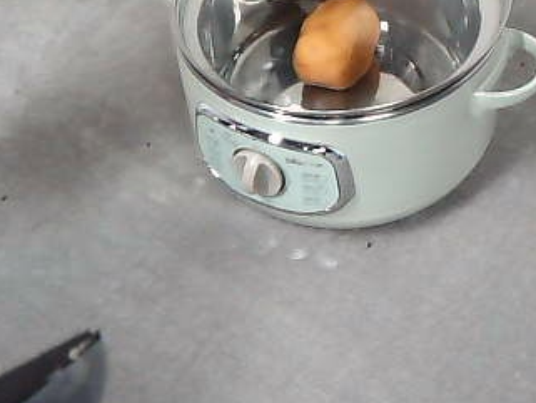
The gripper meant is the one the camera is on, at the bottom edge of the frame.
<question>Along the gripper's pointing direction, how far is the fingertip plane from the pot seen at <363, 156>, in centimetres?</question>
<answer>36.6 cm.</answer>
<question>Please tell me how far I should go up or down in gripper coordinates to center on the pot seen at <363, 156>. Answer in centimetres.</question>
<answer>Down by 7.6 cm.</answer>
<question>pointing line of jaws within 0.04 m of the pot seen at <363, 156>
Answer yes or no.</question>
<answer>No.</answer>
